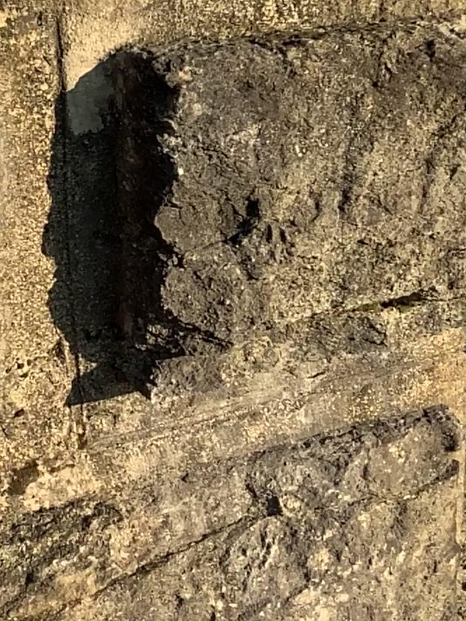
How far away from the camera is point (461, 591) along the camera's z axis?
1490 mm

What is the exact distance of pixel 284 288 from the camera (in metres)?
1.04

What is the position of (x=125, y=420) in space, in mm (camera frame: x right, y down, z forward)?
(-103, 105, 1118)

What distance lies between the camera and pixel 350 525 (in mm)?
1239

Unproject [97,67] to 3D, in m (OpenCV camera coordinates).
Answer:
(-0.11, -0.20, 0.96)

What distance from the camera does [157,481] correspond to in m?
1.14

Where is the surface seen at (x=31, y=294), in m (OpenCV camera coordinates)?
(-0.18, -0.01, 1.01)

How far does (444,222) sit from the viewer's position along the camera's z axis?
1.10 m

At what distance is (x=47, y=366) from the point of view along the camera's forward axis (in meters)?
1.05

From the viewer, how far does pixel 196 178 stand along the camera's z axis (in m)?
0.95

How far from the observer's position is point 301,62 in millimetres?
984

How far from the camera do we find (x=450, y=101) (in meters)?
1.06
